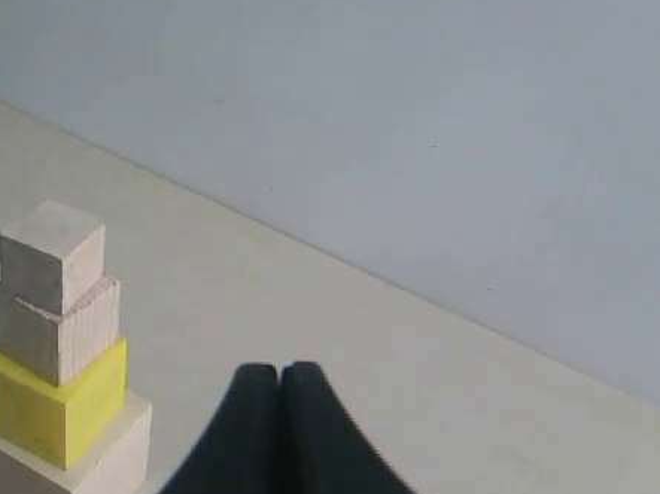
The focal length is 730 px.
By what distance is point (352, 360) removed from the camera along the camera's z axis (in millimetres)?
678

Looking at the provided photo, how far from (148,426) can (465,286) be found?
36.4 centimetres

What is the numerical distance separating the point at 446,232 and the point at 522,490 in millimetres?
241

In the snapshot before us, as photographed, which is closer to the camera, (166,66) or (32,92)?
(166,66)

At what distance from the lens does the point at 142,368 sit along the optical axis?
2.032 ft

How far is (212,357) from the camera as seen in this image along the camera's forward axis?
646 mm

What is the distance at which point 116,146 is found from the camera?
0.88 meters

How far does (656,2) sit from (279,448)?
0.56 m

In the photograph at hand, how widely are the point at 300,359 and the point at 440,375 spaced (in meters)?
0.13

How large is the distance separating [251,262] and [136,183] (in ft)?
0.62

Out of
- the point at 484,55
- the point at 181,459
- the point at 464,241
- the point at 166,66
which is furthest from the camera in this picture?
the point at 166,66

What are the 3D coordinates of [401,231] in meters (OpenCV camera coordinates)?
(0.071, -0.016, 0.747)

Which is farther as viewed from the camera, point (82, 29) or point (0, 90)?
point (0, 90)

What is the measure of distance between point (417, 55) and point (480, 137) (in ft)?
0.30

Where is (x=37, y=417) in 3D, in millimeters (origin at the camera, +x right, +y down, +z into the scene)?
(-169, 99, 419)

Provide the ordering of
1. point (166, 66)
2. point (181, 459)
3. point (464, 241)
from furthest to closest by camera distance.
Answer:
point (166, 66)
point (464, 241)
point (181, 459)

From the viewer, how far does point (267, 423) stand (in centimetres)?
9.6

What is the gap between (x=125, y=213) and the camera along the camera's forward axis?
79.2cm

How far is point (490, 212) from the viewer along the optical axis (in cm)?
69.3

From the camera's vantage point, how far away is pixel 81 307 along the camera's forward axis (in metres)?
0.39

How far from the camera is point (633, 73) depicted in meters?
0.58

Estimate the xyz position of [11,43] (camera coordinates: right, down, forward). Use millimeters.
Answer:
(-396, -253, 880)

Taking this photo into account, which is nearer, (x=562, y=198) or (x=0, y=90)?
(x=562, y=198)
